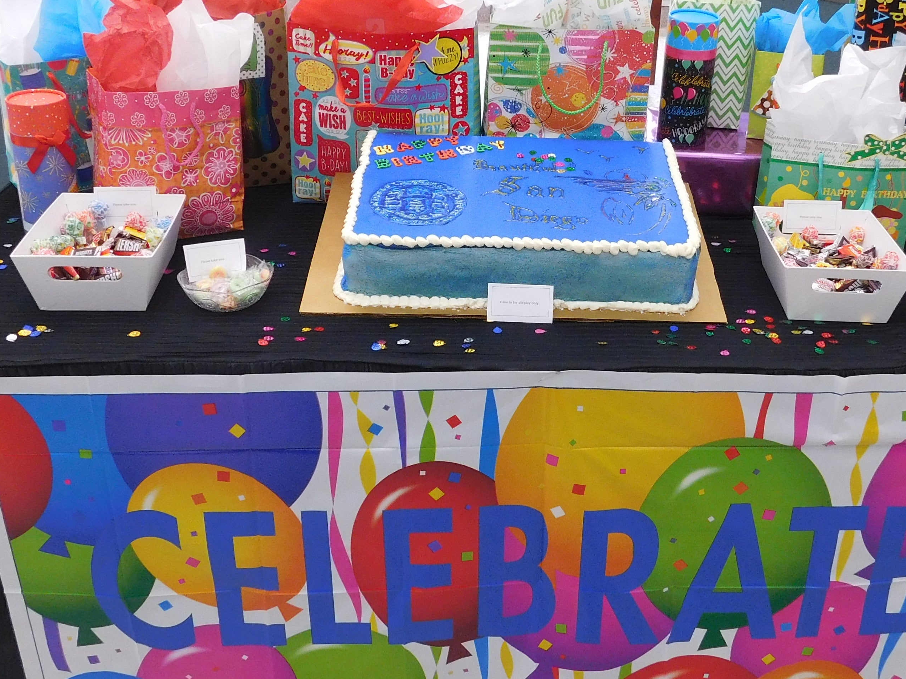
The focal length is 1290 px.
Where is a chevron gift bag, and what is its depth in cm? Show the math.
Pixel: (733, 62)
Endpoints: (726, 128), (741, 3)
Apparent size = √((741 - 726)² + (128 - 3)²) = 126 px
Real size ≈ 19.3 cm
Depth = focal length · real size / apparent size = 1290 · 19.3 / 126 = 197.6 cm
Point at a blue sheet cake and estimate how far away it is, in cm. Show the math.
Pixel: (519, 223)
Endpoints: (348, 220), (697, 230)
Apparent size = √((697 - 348)² + (230 - 220)²) = 349 px
Real size ≈ 45.9 cm
Depth = focal length · real size / apparent size = 1290 · 45.9 / 349 = 169.7 cm
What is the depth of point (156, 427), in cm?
163.2
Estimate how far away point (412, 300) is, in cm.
170.2
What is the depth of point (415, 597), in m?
1.760
